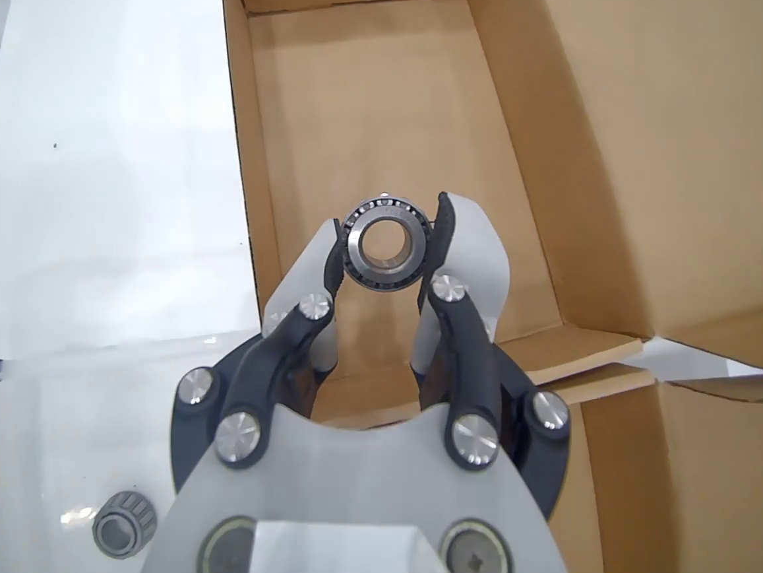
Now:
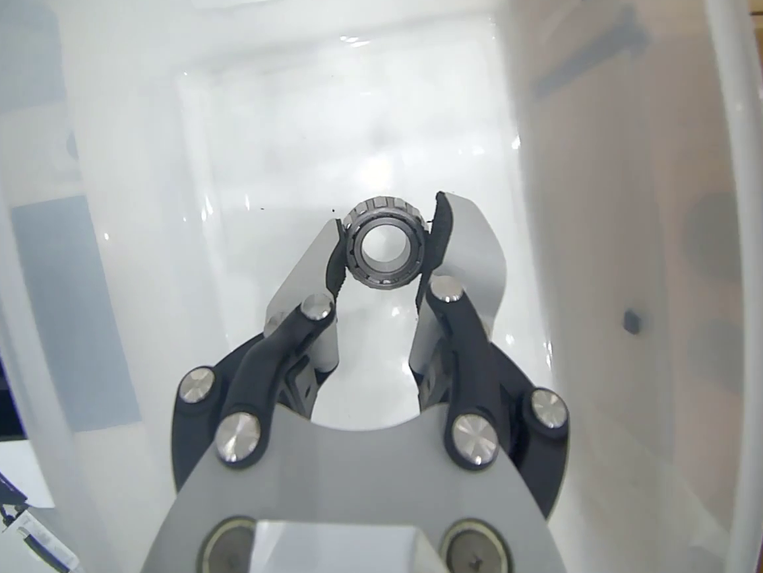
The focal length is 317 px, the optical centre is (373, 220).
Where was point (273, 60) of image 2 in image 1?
[105, 365]
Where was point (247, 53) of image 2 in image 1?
[88, 358]
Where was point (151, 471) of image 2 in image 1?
out of view
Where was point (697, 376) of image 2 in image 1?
out of view
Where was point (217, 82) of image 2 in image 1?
[65, 378]
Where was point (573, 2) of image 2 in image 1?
hidden
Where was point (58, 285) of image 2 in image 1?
out of view
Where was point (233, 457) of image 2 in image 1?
on the gripper
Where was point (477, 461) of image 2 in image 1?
on the gripper
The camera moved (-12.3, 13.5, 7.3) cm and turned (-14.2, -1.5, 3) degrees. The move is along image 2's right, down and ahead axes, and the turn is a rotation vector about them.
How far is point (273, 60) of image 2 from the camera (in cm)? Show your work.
In image 1: (105, 365)
Lens distortion: too large to triangulate
Estimated depth: about 15.7 cm
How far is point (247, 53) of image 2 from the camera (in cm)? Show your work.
In image 1: (88, 358)
Lens distortion: too large to triangulate
Estimated depth: about 15.6 cm
